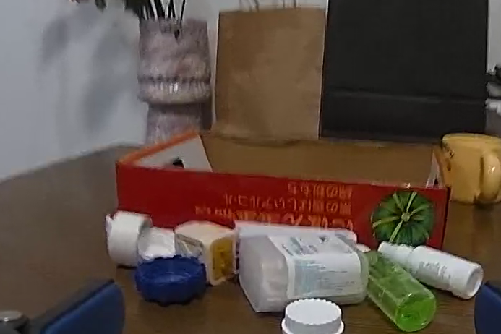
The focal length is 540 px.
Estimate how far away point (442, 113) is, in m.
0.80
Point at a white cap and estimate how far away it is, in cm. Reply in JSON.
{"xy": [313, 323], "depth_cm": 33.8}
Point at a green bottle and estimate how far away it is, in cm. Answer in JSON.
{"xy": [400, 292], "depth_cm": 35.9}
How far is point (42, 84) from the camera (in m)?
1.11
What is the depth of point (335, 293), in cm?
37.9
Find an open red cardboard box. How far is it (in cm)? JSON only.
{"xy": [279, 200], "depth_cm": 51.0}
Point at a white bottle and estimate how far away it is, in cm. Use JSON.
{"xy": [434, 265], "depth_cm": 41.6}
